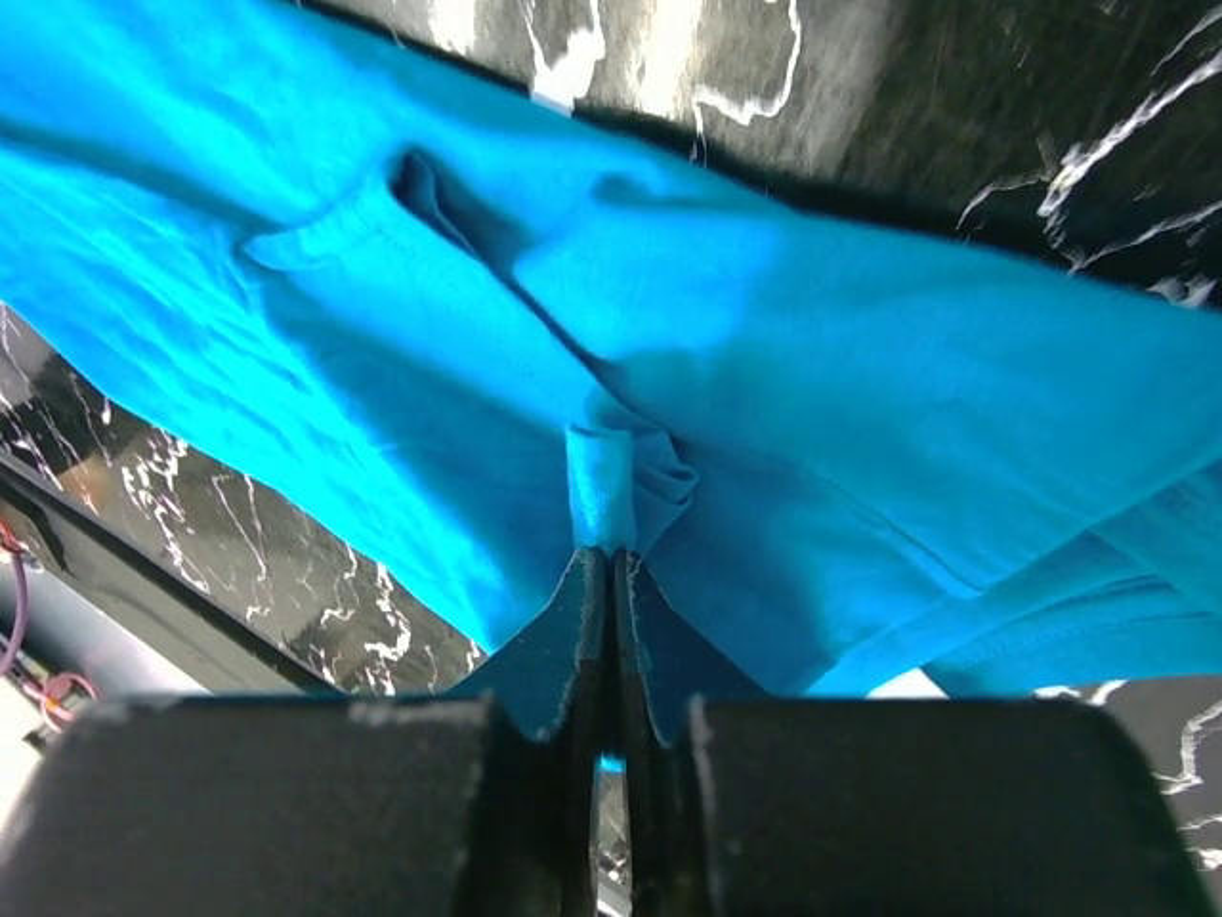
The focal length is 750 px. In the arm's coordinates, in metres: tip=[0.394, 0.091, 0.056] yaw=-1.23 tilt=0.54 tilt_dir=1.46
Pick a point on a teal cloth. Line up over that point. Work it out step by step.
Teal cloth: at (493, 333)
Spot straight below the gripper: (675, 480)
Gap right in the image: about -0.049 m
Gap up in the image: about 0.025 m
Image right, in the arm's axes = (cos(yaw), sin(yaw)) = (cos(-1.23), sin(-1.23)) = (0.334, -0.942)
Image up, in the arm's axes = (-sin(yaw), cos(yaw)) = (0.942, 0.334)
Move = gap right * image right + gap up * image up = -0.049 * (0.334, -0.942) + 0.025 * (0.942, 0.334) = (0.007, 0.055) m
New position = tip + move = (0.394, 0.091) + (0.007, 0.055) = (0.401, 0.146) m
Distance to move = sqrt(0.007^2 + 0.055^2) = 0.055 m
Lined up before moving (within 0.02 m)? 0.055 >= 0.02, so no
